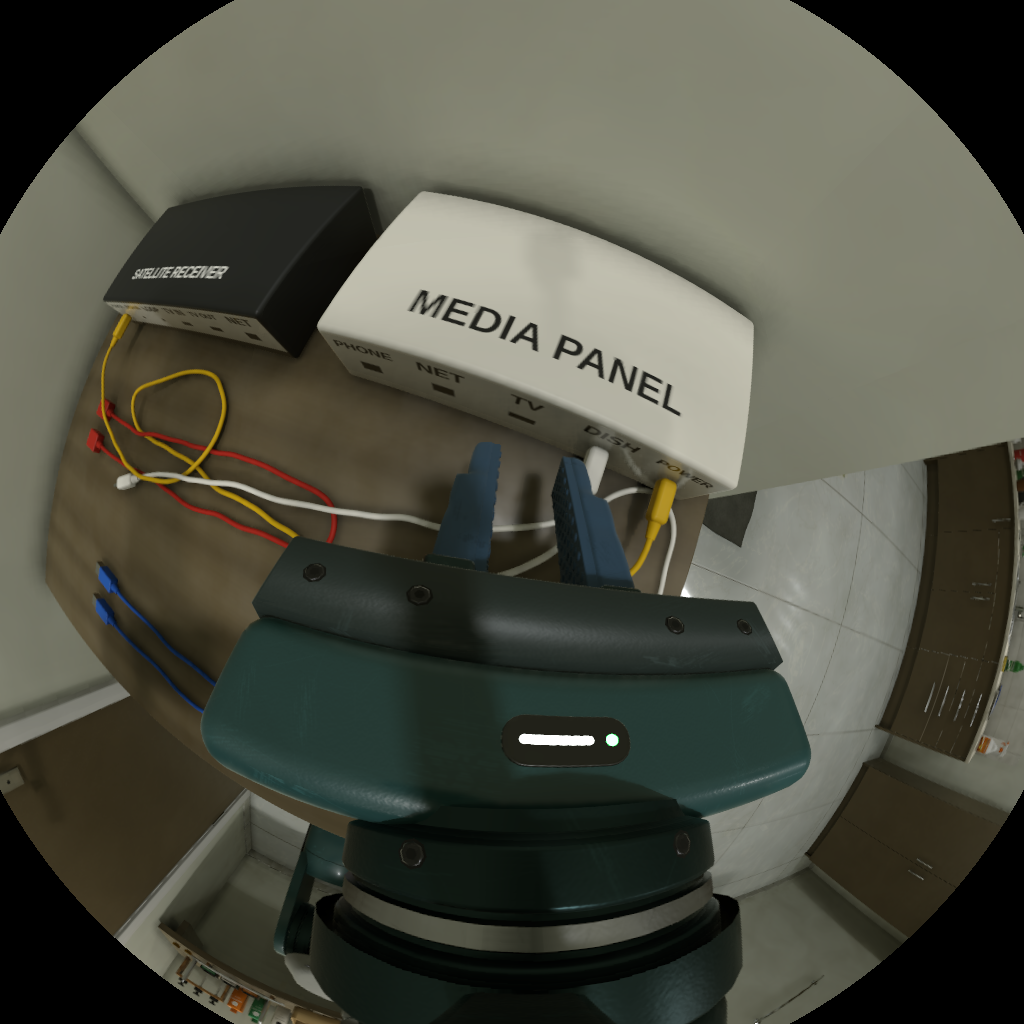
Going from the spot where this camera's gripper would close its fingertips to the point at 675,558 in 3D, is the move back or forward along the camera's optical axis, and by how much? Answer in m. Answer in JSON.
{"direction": "forward", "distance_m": 0.077}

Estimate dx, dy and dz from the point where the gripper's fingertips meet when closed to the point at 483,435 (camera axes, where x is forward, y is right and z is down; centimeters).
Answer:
(7.0, -2.5, -3.1)

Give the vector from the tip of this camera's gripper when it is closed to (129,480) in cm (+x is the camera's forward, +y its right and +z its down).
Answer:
(2.6, -34.8, -1.0)

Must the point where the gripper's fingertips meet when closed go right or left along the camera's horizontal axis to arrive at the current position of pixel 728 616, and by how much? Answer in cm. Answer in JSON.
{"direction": "right", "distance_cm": 4.3}

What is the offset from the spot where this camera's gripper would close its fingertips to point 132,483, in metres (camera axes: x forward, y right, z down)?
(0.029, -0.347, -0.007)

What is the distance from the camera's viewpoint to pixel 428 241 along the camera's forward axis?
159 mm

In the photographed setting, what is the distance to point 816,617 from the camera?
1.128 m

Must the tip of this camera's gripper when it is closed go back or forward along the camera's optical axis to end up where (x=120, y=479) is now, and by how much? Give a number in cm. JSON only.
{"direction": "forward", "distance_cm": 2.3}

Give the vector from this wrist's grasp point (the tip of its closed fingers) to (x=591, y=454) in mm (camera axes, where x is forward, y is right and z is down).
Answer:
(39, 38, -14)

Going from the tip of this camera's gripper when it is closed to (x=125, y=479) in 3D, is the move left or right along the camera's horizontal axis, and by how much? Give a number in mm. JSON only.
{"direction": "left", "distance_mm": 354}

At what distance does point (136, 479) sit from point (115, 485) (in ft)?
0.147

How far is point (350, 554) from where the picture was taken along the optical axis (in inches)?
2.49

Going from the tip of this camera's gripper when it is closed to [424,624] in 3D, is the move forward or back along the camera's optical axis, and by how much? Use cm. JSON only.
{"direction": "back", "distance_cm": 9.7}

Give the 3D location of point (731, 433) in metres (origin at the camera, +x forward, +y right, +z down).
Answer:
(0.168, 0.124, -0.044)

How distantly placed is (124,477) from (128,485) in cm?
1.0

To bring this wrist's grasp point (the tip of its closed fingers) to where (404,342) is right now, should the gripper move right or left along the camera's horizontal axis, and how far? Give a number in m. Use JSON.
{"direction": "left", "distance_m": 0.060}

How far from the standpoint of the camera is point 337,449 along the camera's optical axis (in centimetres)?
21.1

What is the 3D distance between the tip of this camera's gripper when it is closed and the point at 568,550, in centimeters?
5.3

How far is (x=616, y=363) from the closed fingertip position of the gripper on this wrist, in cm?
7.5
